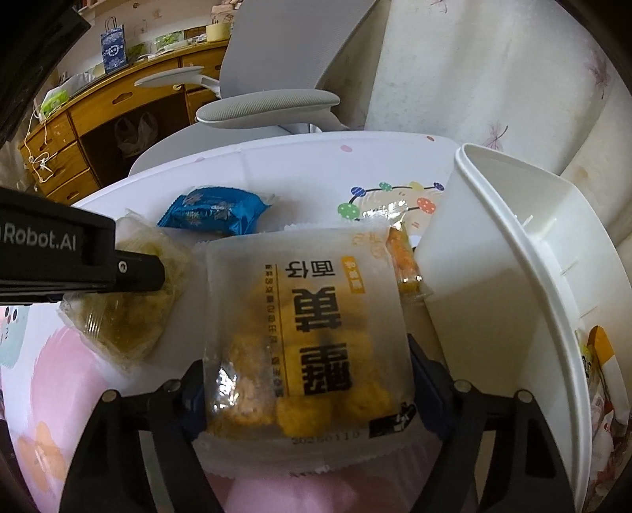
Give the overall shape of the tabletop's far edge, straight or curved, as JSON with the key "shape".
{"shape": "curved"}
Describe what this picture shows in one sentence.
A black gripper is around a clear packaged yellow snack on a patterned white table, with other wrapped snacks, a white bin, a grey chair and a wooden desk nearby.
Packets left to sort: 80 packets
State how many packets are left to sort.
80 packets
What margin of depth does the small orange packet at (403, 257) have over the spot at (312, 398)?
0.063 meters.
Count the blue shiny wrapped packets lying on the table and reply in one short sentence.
There is one blue shiny packet on the table.
